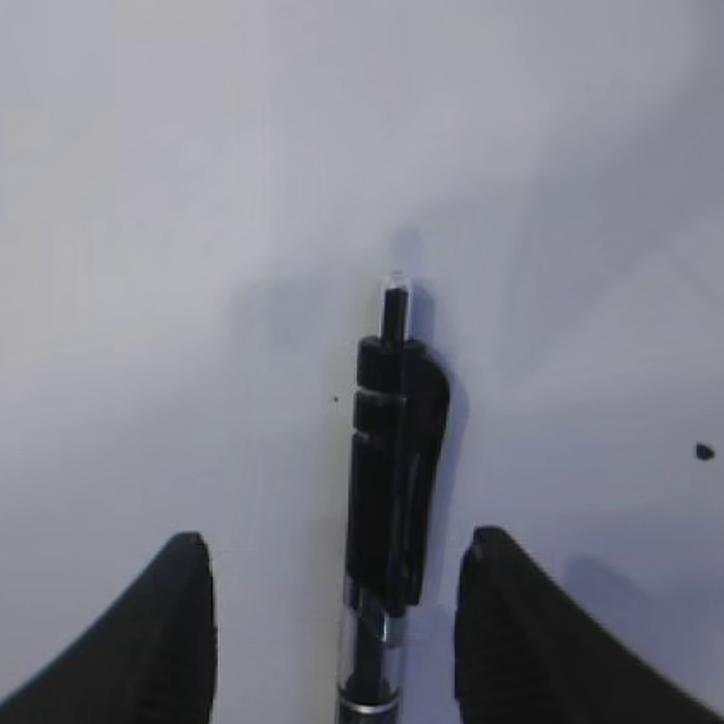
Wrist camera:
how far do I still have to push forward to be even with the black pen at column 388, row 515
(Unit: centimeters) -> About 2.3 cm.
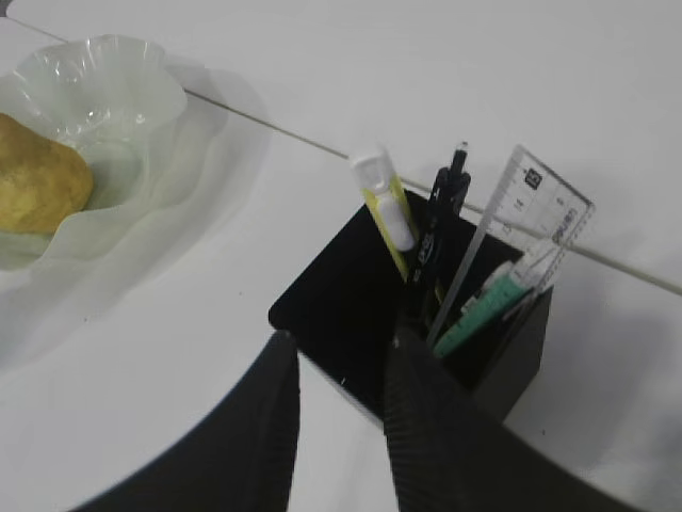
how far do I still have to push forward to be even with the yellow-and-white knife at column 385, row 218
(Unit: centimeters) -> About 8.2 cm.
